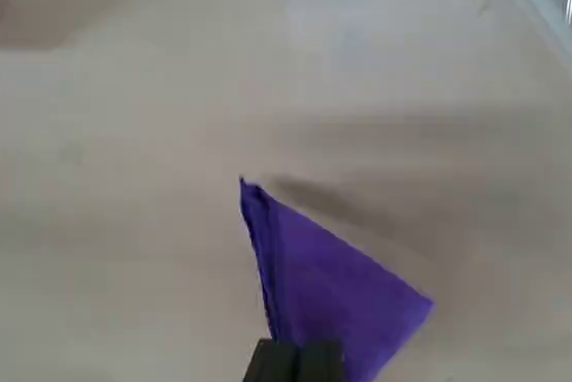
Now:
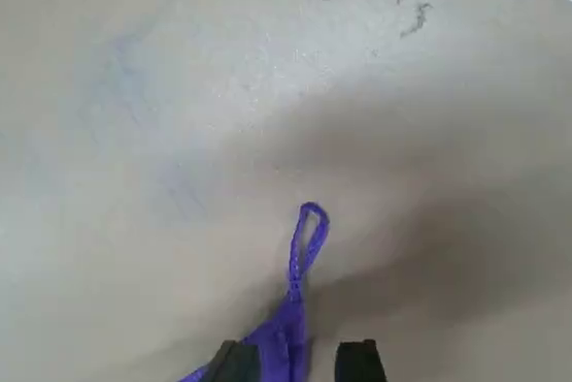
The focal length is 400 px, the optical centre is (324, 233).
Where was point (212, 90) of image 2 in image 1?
[385, 6]
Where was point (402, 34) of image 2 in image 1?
[473, 16]
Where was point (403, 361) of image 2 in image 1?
[411, 164]
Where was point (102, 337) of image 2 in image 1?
[276, 104]
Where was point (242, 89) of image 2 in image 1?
[398, 11]
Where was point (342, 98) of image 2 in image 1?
[437, 33]
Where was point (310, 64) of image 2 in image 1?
[431, 13]
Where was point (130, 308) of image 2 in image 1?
[297, 94]
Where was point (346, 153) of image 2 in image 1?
[429, 58]
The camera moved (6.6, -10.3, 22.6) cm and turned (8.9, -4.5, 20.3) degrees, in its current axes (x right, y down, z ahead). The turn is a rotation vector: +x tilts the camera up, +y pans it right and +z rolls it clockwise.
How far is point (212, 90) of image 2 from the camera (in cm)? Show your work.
In image 1: (385, 6)
Lens distortion: small
Corrected for the turn = (385, 6) rotated by (-8.9, 4.5, -20.3) degrees = (344, 68)
Disparity in x = 344 − 212 = 132 px
Pixels from centre = 344 − 324 = 20 px
Depth = (focal length × move right − pixels from centre × move ahead) / disparity = (400 × 6.6 − 20 × 22.6) / 132 = (2640 − 452) / 132 = 2188 / 132 = 16.6 cm
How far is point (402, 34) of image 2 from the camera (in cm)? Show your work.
In image 1: (473, 16)
Lens distortion: small
Corrected for the turn = (473, 16) rotated by (-8.9, 4.5, -20.3) degrees = (425, 45)
Disparity in x = 425 − 402 = 23 px
Pixels from centre = 425 − 324 = 101 px
Depth = (focal length × move right − pixels from centre × move ahead) / disparity = (400 × 6.6 − 101 × 22.6) / 23 = (2640 − 2282.6) / 23 = 357.4 / 23 = 15.5 cm
